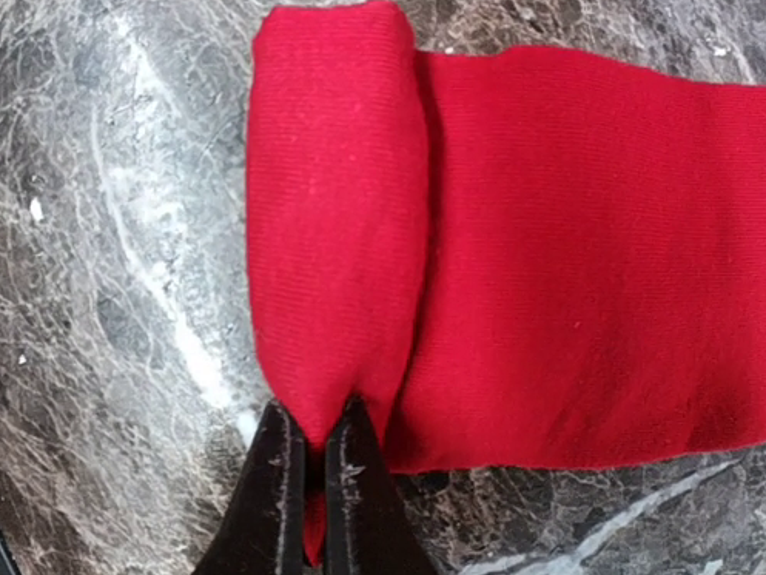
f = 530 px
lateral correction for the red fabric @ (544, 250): right
